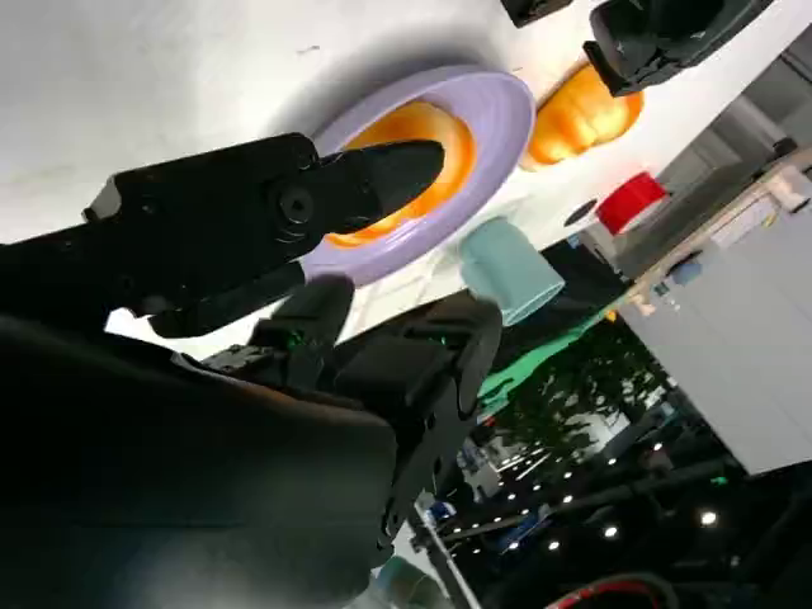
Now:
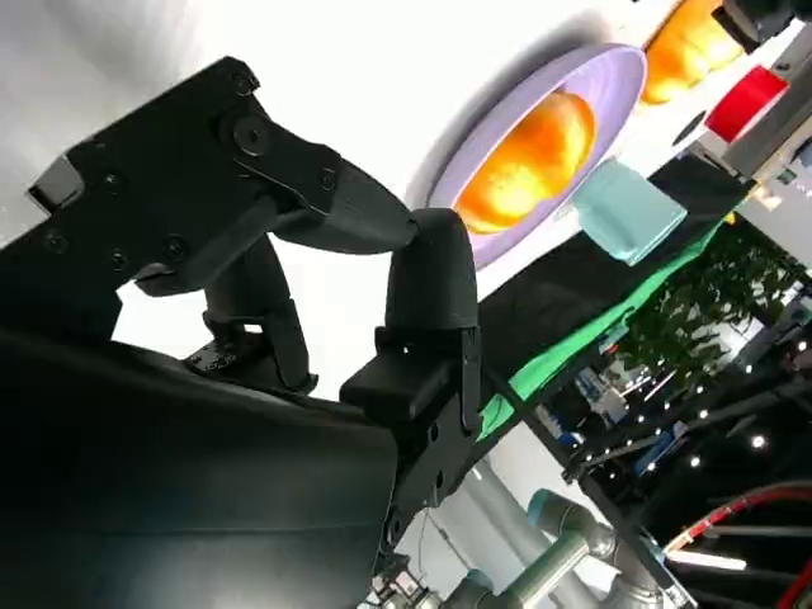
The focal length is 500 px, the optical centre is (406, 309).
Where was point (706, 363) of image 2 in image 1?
[575, 450]
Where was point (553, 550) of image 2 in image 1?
out of view
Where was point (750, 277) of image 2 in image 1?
[622, 375]
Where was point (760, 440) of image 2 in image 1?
[613, 530]
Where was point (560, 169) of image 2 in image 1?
[430, 188]
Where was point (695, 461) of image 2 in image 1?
[554, 544]
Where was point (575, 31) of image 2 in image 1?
[462, 47]
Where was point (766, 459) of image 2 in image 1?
[615, 550]
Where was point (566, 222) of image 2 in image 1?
[450, 274]
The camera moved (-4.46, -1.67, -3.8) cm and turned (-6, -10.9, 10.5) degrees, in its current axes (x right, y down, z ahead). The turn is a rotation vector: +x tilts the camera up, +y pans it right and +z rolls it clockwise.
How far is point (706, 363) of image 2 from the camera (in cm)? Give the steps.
Same point in image 1: (575, 450)
Lens distortion: small
Corrected for the turn = (575, 450) rotated by (6, 10.9, -10.5) degrees = (705, 361)
Shift in y = 361 - 363 = -2 px, too small to triangulate
Depth ≈ 448.5 cm
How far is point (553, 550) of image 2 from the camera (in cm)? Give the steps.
Same point in image 1: out of view, so can't triangulate
Depth ≈ 128.6 cm
